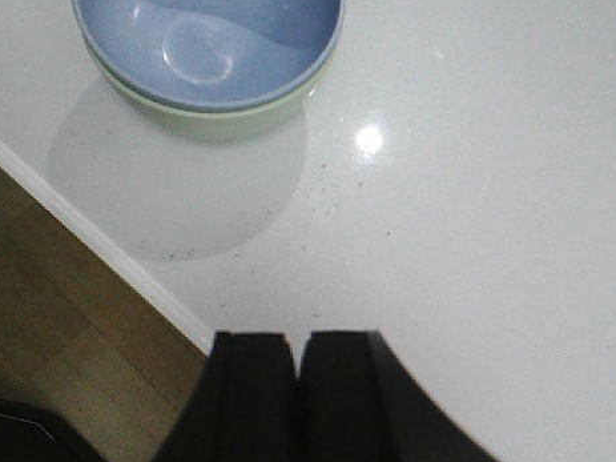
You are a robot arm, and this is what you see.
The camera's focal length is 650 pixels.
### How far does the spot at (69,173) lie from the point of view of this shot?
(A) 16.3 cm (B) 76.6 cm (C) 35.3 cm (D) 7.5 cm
C

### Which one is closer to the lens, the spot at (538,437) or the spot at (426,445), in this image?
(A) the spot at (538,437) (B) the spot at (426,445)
B

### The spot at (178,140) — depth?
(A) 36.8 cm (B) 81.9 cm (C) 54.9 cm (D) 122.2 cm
A

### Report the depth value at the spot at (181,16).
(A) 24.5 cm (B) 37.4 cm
B

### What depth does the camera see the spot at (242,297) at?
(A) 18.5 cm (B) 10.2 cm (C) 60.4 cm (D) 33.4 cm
D

